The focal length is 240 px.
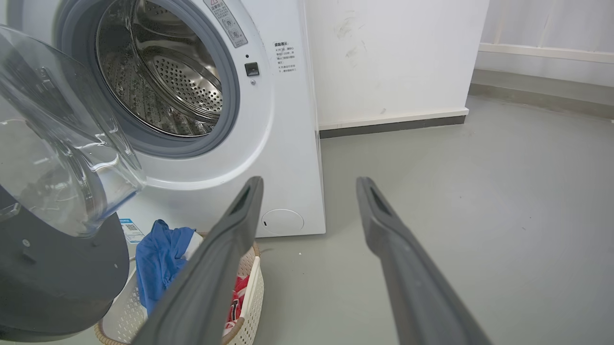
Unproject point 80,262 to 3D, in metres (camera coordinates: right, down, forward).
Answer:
(-0.270, 0.113, 0.273)

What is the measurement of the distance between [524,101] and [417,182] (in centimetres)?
96.3

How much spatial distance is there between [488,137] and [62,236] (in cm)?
132.2

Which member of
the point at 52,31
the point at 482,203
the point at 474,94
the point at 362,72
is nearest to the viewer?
the point at 52,31

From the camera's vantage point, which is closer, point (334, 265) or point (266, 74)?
point (266, 74)

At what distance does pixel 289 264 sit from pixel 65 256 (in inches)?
18.85

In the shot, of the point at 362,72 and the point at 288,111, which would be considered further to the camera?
the point at 362,72

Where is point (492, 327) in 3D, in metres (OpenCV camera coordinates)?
(0.386, 0.326, 0.464)

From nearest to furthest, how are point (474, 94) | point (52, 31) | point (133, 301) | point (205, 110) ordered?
point (52, 31) < point (133, 301) < point (205, 110) < point (474, 94)

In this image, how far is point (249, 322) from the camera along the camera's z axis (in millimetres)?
433

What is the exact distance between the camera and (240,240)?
0.272 feet

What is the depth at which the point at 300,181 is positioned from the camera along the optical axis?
552mm

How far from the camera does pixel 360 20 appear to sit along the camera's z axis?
2.887 ft

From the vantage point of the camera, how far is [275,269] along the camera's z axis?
2.097 feet

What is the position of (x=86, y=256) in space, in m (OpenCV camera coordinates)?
(-0.275, 0.110, 0.286)

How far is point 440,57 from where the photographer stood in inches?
37.31

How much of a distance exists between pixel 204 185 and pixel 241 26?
0.360 metres

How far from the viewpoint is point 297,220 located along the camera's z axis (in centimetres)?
63.6

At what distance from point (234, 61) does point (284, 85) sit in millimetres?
98

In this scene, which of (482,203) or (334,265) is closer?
(334,265)

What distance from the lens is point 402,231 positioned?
0.082 meters

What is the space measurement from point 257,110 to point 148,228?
50.4 cm

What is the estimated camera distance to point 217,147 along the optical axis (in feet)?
1.718
